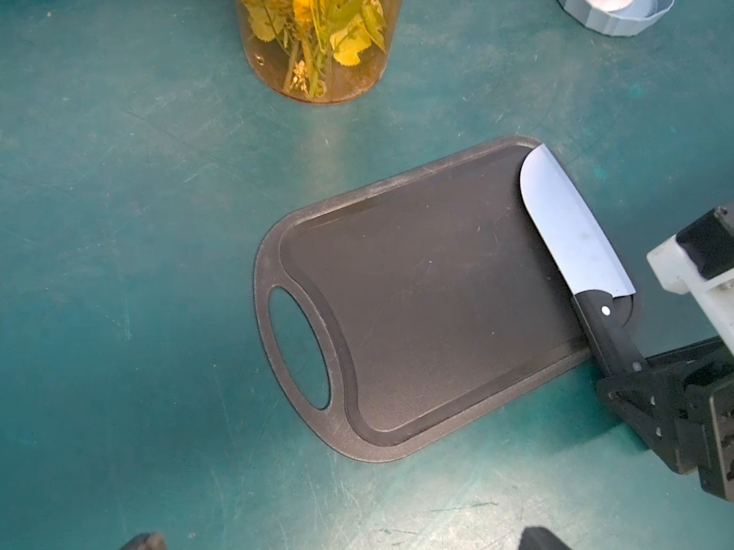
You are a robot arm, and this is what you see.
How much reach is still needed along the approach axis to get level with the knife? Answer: Measured along the approach axis, the fingertips are short of the knife by 23.8 centimeters.
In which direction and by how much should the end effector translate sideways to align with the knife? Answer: Lining my fingers up with the knife takes a sideways move of 20.8 centimeters to the right.
